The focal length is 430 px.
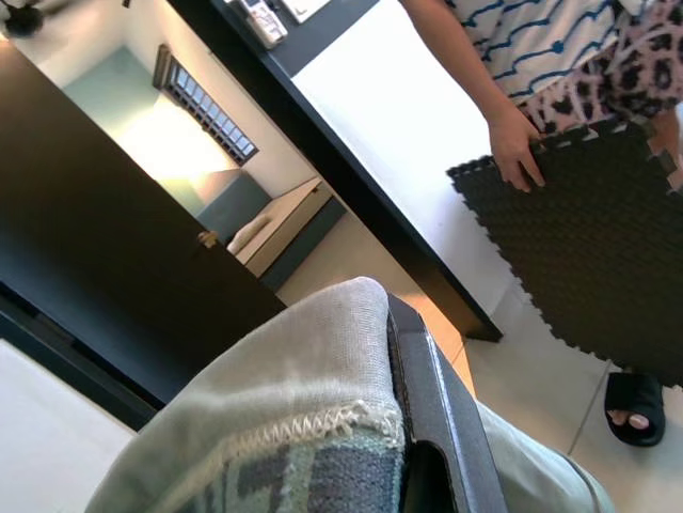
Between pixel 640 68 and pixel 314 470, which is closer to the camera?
pixel 314 470

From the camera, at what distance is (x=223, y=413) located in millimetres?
89

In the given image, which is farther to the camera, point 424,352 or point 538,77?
point 538,77

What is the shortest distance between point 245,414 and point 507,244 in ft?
3.347

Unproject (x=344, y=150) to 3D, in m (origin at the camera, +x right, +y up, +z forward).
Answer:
(0.014, 0.265, 1.157)

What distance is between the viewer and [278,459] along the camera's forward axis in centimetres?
7.0

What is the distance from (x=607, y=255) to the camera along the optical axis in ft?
2.572

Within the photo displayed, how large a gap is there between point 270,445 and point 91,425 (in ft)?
3.198

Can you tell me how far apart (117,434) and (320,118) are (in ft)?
2.828

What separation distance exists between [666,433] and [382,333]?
1.102m

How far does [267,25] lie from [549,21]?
0.610m

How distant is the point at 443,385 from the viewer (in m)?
0.077

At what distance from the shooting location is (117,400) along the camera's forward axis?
35.18 inches

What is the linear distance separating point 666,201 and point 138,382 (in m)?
1.067

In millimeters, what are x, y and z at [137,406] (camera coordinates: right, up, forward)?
(-435, -340, 920)

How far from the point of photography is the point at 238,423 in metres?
0.084

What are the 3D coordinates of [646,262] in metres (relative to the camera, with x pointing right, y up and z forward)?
(0.525, -0.023, 0.726)

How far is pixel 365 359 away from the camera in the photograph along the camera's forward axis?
0.077 metres

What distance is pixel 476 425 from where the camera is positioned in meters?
0.075

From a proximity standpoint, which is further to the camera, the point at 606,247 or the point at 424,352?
the point at 606,247

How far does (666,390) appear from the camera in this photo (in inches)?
36.85
